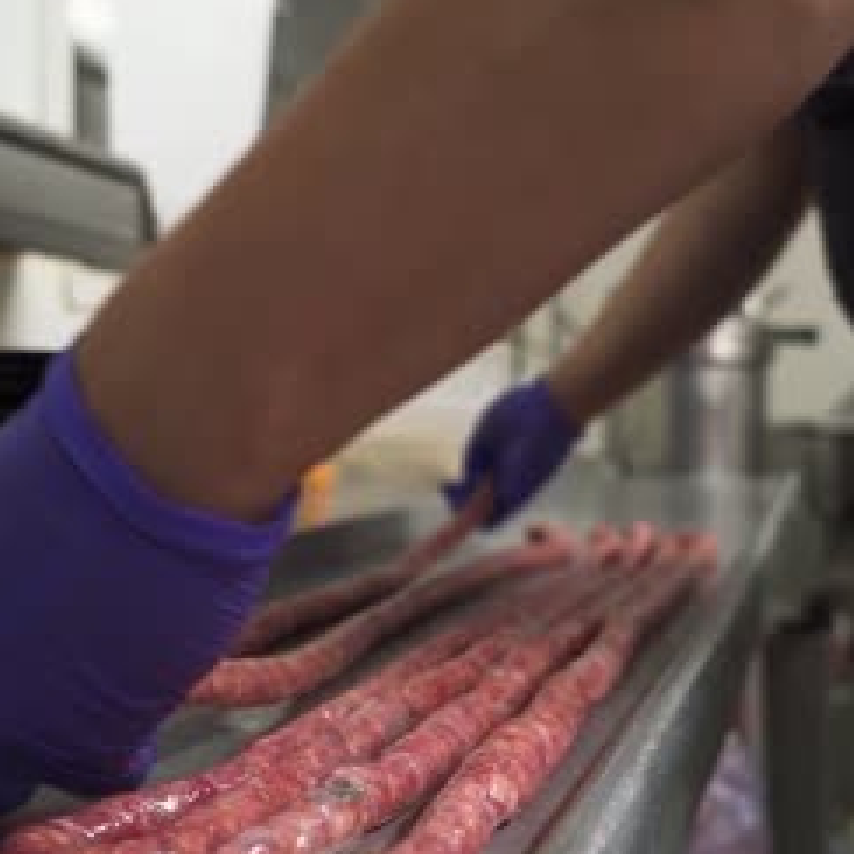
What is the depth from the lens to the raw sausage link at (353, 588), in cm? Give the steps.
Edges: (229, 653), (492, 506)
Physical size across the view: about 22.5 cm
Size in pixels = sqrt((492 - 229)^2 + (653 - 506)^2) = 301 px
Focal length: about 1040 px
Depth = focal length * physical size / size in pixels = 1040 * 22.5 / 301 = 77.7 cm
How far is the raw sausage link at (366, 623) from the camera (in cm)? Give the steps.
Edges: (195, 704), (577, 541)
Physical size across the view: about 25.4 cm
Size in pixels = sqrt((577 - 195)^2 + (704 - 541)^2) = 415 px
Depth = focal length * physical size / size in pixels = 1040 * 25.4 / 415 = 63.7 cm
